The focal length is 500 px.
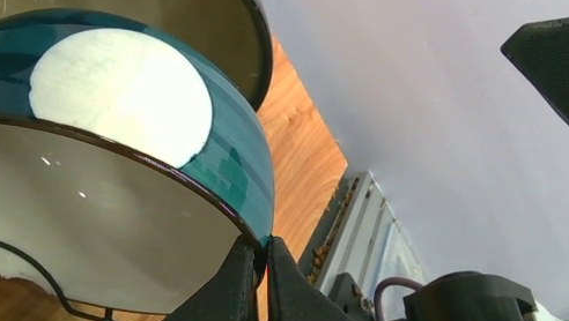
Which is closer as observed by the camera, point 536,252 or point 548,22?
point 548,22

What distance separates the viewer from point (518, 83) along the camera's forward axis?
554mm

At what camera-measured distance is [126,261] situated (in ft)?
0.611

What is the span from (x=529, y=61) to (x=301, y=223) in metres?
0.260

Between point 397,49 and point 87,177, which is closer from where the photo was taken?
point 87,177

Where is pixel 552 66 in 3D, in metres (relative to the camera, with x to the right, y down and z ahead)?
(0.102, -0.036, 0.195)

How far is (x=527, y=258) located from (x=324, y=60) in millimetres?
353

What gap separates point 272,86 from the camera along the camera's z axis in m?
0.487

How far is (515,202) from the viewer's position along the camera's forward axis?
605 mm

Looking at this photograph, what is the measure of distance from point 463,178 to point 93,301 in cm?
51.3

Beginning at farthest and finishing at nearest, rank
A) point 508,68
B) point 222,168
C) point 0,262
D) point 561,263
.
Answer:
1. point 561,263
2. point 508,68
3. point 0,262
4. point 222,168

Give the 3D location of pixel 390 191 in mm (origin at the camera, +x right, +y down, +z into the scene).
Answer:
(134, 40, 642)

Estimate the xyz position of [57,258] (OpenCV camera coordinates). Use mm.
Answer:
(-86, 37, 184)

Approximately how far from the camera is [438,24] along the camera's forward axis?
0.553m

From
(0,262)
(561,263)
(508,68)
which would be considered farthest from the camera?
(561,263)

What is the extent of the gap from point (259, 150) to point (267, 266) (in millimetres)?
33

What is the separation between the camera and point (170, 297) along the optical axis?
181mm

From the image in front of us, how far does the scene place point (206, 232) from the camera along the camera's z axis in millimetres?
165

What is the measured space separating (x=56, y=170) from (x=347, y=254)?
0.352 metres

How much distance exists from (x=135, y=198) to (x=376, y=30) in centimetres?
44.9

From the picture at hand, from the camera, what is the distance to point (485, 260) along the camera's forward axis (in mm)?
643

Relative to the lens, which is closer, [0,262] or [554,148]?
[0,262]

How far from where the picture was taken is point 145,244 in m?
0.183
